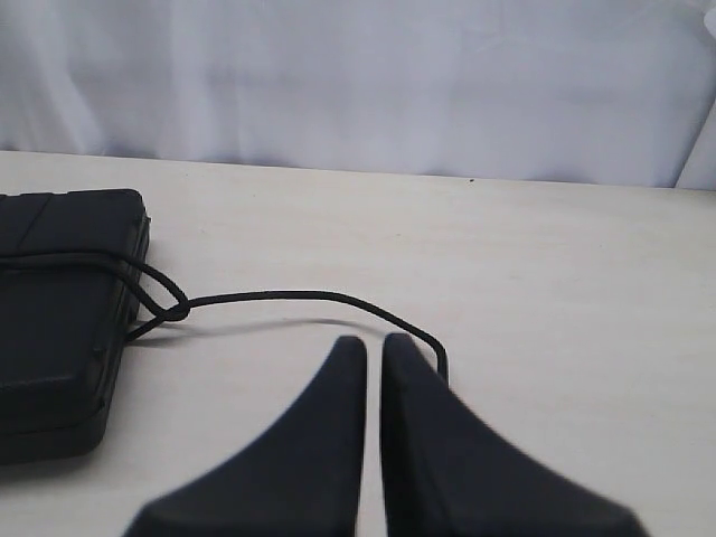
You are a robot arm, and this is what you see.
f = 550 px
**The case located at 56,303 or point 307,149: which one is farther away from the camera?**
Point 307,149 is more distant.

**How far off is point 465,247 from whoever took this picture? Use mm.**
Approximately 567 millimetres.

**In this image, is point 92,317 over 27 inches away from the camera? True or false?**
False.

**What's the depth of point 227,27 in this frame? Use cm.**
64.3 centimetres, roughly.

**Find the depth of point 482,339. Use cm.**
Point 482,339 sits about 44.2 centimetres away.

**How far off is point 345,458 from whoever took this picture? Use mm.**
Somewhere near 69 millimetres.

